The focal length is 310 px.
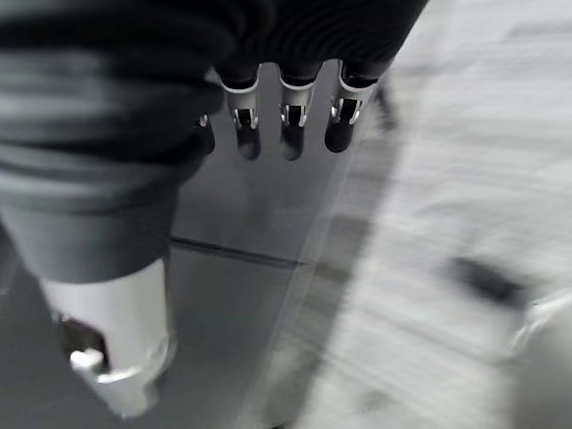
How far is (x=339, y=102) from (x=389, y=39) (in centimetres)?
6.0

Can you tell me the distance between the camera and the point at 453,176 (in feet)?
1.995

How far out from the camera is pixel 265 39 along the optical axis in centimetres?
7.5

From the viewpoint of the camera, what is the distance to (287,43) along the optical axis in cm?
7.8

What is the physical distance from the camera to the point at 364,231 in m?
0.670

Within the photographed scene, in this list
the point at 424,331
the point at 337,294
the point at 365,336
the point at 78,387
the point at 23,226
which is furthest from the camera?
the point at 337,294

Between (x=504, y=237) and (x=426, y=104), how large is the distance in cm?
30.7

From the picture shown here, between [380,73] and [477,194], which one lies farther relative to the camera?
[477,194]

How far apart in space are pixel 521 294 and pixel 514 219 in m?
0.123

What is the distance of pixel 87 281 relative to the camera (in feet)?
0.231

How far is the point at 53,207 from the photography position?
5.9 centimetres

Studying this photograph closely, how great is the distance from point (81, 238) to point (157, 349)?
4.8cm

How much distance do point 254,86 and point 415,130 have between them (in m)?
0.611

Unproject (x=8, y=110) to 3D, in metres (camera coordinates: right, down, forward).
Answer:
(-0.044, -0.016, 0.047)

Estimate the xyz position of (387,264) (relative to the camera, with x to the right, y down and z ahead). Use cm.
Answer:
(20.3, 10.1, 63.0)

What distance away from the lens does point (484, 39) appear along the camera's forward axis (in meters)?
0.641

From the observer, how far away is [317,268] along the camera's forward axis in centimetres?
70.6

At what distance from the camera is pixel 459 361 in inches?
20.77

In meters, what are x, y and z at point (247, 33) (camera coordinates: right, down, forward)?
(-0.009, -0.040, 0.069)

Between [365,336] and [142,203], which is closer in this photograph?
[142,203]

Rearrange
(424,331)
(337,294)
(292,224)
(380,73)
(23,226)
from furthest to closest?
1. (337,294)
2. (424,331)
3. (292,224)
4. (380,73)
5. (23,226)

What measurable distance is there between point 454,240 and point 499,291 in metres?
0.107

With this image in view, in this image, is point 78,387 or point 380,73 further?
point 78,387
